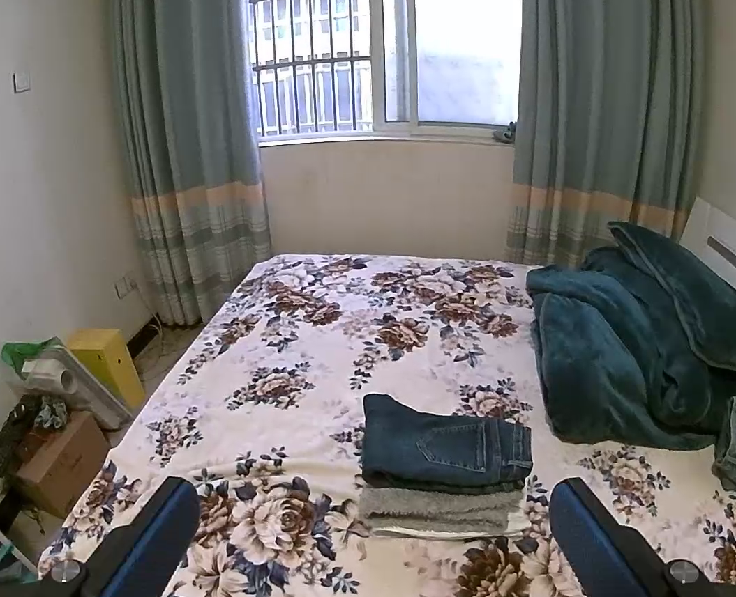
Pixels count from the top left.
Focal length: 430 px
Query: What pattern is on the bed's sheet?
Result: Large flowers with leaves
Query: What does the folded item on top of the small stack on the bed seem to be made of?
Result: It seems to be made of dark blue denim.
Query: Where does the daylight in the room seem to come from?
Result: The window
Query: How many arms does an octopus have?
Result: Eight
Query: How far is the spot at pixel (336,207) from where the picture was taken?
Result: 2.10 metres
